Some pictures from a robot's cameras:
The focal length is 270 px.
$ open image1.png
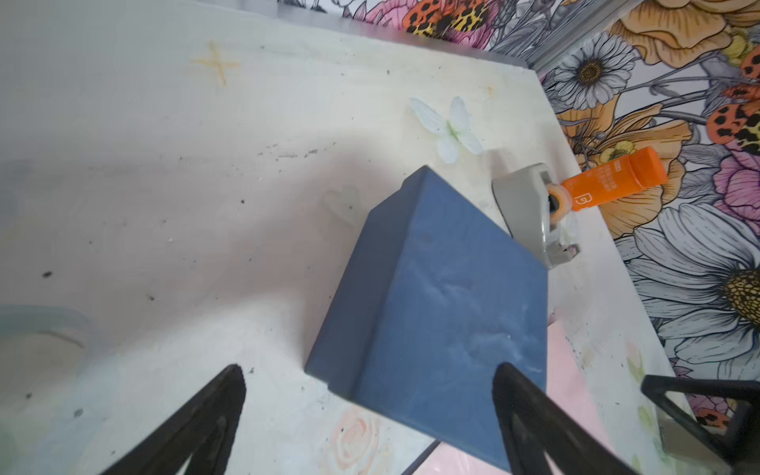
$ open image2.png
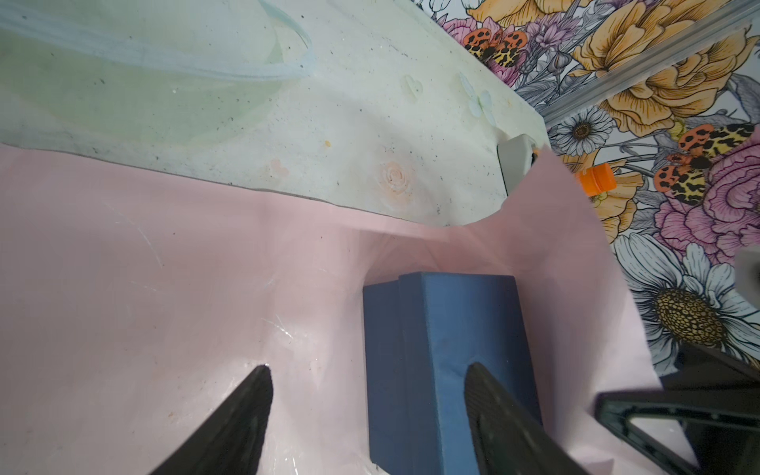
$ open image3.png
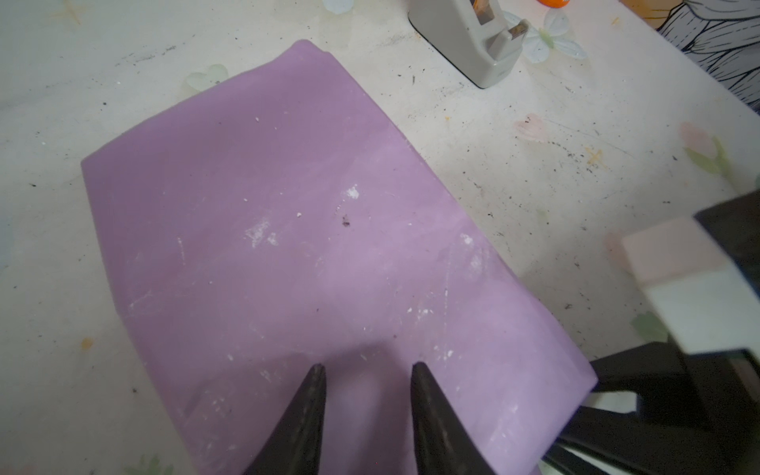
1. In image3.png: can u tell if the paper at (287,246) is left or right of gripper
Easy: left.
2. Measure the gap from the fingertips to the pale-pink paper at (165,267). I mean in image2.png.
The gap is 145 millimeters.
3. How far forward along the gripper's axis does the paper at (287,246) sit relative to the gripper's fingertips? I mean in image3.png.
I'd say 35 millimeters.
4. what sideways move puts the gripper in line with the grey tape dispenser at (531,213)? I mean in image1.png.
189 millimeters to the right or so.
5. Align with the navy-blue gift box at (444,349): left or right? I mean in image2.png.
For the navy-blue gift box at (444,349), it's right.
